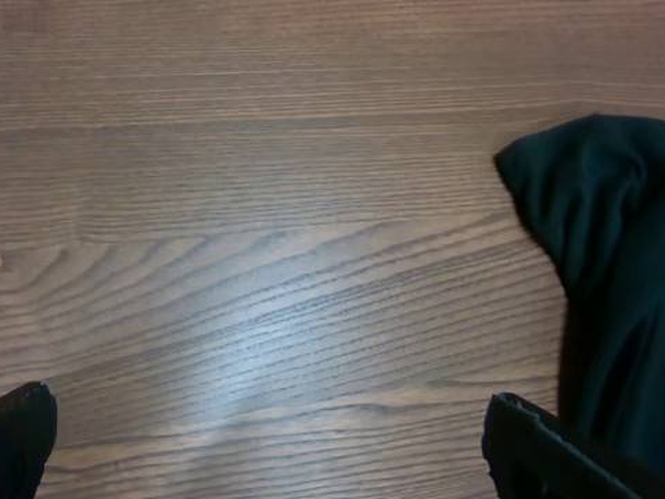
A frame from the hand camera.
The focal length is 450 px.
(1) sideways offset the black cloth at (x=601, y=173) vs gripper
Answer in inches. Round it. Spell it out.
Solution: Right ten inches
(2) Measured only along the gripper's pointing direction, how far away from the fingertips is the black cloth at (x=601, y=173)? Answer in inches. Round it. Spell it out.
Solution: Eleven inches
